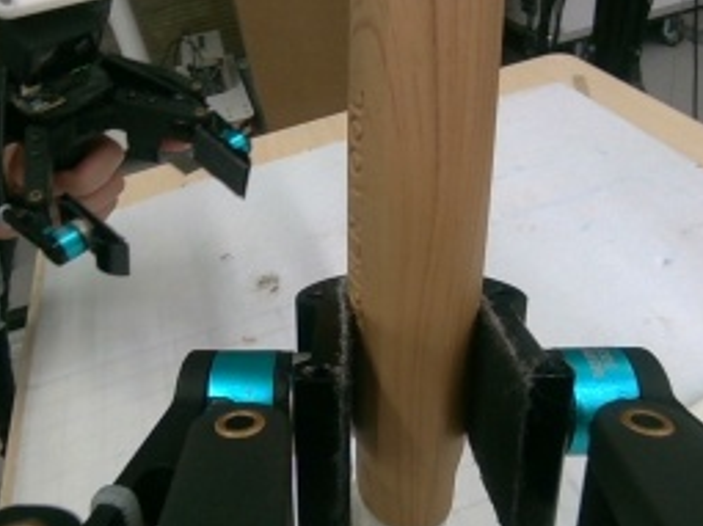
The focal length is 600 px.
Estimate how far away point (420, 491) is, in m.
0.097
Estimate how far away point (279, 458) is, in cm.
6.2
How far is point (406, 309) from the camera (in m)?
0.086
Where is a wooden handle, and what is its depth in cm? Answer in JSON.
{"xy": [428, 17], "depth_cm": 7.3}
